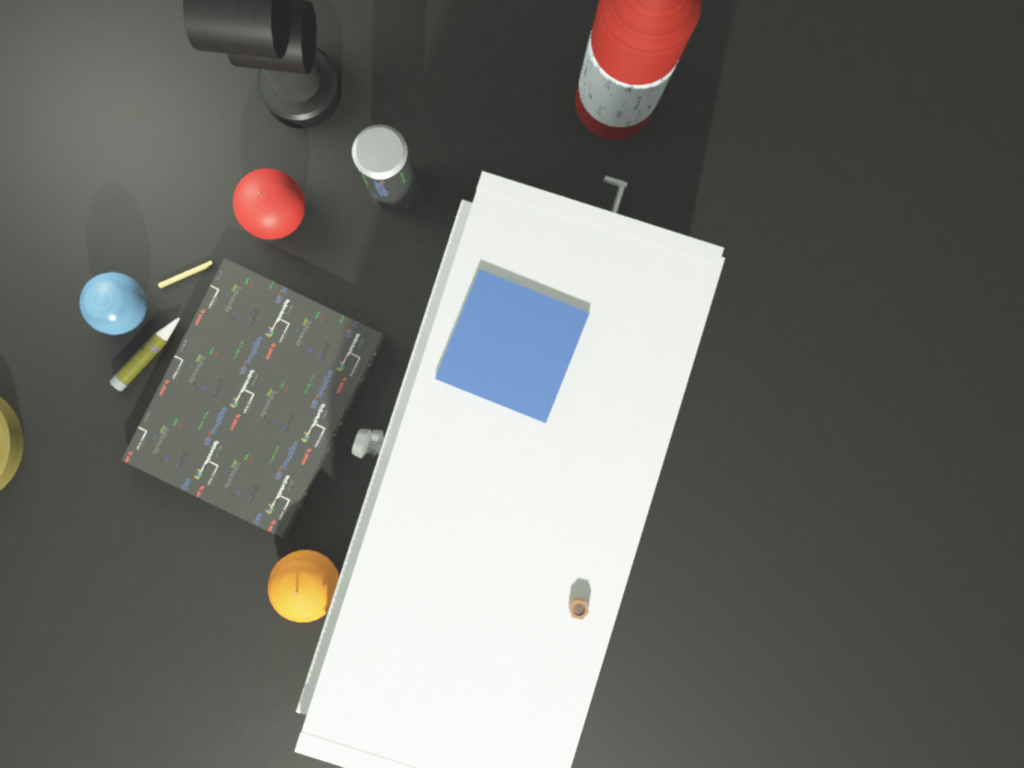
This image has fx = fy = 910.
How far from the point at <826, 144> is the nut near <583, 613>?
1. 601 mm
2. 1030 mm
1.
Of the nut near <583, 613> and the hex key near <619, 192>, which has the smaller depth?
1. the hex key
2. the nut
2.
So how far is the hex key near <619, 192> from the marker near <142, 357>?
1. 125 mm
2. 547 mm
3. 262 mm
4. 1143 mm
2.
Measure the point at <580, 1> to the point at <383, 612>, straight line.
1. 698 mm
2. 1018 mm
1.
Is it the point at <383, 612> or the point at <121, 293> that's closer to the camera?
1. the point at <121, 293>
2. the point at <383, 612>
2.
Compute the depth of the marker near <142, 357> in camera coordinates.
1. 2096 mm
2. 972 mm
2.
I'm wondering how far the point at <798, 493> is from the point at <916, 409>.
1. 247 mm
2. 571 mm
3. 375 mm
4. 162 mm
4.
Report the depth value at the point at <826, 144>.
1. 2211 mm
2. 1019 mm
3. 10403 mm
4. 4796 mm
2.
